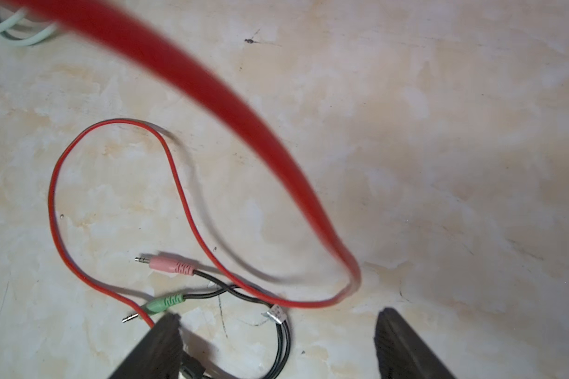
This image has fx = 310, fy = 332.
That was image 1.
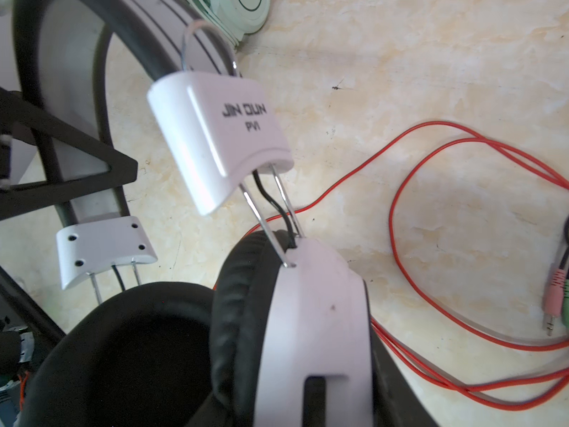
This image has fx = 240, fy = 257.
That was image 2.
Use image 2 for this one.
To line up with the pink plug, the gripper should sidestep right.
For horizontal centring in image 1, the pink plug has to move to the right.
